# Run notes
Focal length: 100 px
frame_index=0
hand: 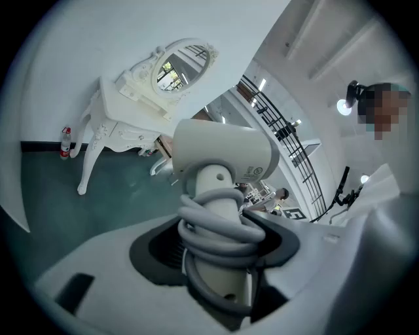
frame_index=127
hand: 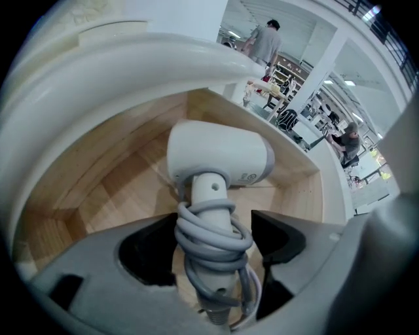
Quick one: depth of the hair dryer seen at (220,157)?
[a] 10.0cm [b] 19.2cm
a
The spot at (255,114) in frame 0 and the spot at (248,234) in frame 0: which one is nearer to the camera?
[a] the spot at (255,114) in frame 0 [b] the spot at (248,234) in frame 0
b
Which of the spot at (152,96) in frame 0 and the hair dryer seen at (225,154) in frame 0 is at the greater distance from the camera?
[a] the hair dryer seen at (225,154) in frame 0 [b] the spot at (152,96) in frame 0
b
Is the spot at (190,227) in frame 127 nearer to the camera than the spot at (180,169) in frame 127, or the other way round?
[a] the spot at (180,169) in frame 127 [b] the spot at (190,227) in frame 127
b
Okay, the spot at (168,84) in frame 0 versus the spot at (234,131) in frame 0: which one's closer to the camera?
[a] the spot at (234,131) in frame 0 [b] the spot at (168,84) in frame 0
a
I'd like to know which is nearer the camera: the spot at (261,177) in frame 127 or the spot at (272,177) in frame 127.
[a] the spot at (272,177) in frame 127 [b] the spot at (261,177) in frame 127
b
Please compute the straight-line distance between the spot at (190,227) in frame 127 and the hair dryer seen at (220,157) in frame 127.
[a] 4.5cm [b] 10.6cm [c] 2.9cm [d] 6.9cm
d
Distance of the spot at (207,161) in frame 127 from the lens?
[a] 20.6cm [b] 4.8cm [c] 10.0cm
c
